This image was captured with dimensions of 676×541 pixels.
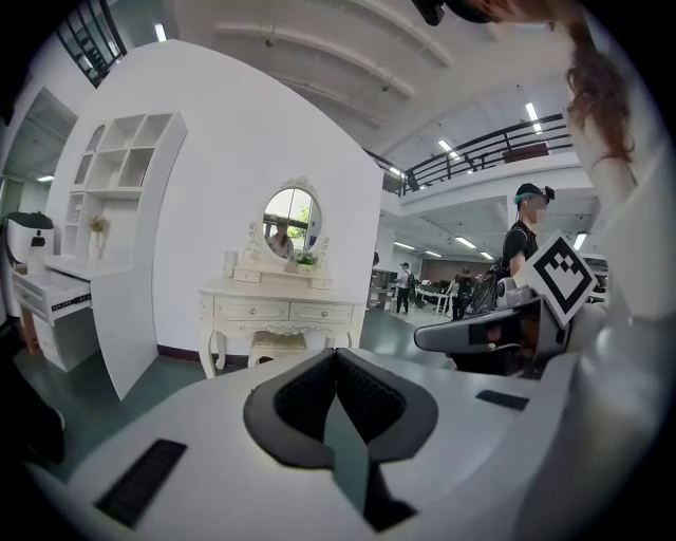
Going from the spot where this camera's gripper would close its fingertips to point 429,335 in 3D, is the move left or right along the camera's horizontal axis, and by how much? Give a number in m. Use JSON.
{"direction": "right", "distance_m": 0.089}

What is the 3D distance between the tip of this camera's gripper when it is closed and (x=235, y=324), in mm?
834

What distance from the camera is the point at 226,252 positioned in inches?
38.41

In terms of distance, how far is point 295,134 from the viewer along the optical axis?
3.582ft

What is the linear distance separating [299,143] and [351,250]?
1048 millimetres

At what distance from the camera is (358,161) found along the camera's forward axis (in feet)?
4.530

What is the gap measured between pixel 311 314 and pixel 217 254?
0.823 meters

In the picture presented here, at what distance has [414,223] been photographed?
4.074 metres

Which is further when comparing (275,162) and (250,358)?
(275,162)

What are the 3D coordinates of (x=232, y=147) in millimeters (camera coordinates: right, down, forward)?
(-809, -971, 936)

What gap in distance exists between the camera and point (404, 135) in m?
3.595

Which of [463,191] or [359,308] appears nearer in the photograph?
[359,308]

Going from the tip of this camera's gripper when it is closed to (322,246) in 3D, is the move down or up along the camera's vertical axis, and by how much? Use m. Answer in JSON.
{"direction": "up", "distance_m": 0.250}

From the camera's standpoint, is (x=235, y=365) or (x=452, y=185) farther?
(x=452, y=185)

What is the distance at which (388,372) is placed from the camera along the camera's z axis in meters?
0.071

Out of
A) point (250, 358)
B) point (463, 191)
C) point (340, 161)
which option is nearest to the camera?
point (250, 358)

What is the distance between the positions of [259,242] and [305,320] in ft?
2.162

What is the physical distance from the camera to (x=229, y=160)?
94.7 centimetres

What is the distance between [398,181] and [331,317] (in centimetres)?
417.0

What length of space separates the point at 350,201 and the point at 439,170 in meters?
2.944

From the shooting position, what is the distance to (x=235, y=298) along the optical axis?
70.8cm

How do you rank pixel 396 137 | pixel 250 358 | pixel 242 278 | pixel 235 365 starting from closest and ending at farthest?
pixel 250 358 < pixel 242 278 < pixel 235 365 < pixel 396 137

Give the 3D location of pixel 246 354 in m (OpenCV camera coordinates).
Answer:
(-0.754, 0.710, 1.155)

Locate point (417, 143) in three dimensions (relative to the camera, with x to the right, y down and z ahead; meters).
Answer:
(2.628, -4.109, 3.984)

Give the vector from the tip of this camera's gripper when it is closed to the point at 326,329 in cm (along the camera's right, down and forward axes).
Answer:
(-6.3, 30.3, 82.6)

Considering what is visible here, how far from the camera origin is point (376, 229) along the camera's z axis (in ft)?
5.074

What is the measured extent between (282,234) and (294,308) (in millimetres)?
612
